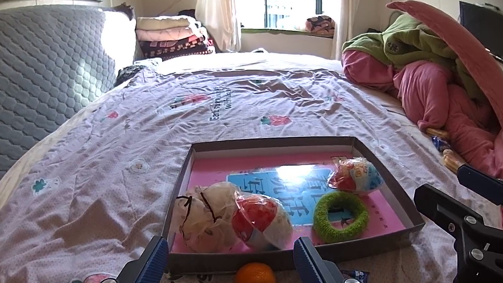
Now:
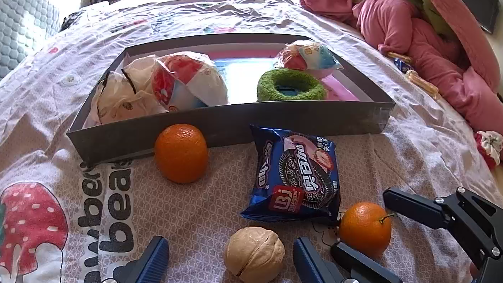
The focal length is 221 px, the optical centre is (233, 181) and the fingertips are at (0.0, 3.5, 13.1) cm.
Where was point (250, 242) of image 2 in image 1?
out of view
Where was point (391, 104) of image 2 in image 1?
[421, 226]
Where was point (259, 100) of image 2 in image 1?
[315, 236]
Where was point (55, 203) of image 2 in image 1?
out of view
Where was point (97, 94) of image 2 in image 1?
[179, 213]
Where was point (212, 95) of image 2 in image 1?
[282, 240]
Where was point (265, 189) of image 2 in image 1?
out of view
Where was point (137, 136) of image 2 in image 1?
[218, 262]
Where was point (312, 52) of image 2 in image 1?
[361, 174]
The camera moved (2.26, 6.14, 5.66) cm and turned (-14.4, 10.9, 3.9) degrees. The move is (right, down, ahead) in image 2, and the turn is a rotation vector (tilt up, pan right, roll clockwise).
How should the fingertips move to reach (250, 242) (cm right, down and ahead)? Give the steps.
In image 1: out of view, so can't triangulate
Depth ~ 10.4 cm
Right of the camera = (x - centre x) * depth / focal length = (250 - 233) * 10.4 / 221 = 0.8 cm
Down from the camera = (y - centre y) * depth / focal length = (242 - 181) * 10.4 / 221 = 2.9 cm
From the fingertips = (right, down, depth) - fingertips = (0.8, 2.9, 10.4) - (0.0, 3.5, 13.1) = (0.8, -0.6, -2.7) cm
If I closed now, would that point be between the fingertips? maybe
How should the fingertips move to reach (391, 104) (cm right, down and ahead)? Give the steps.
In image 1: (421, 226)
Lens distortion: too large to triangulate
Depth ~ 16.6 cm
Right of the camera ~ 15.5 cm
Down from the camera ~ -7.6 cm
From the fingertips = (right, down, depth) - fingertips = (15.5, -7.6, 16.6) - (0.0, 3.5, 13.1) = (15.5, -11.1, 3.5) cm
If I closed now, would that point be between the fingertips? no
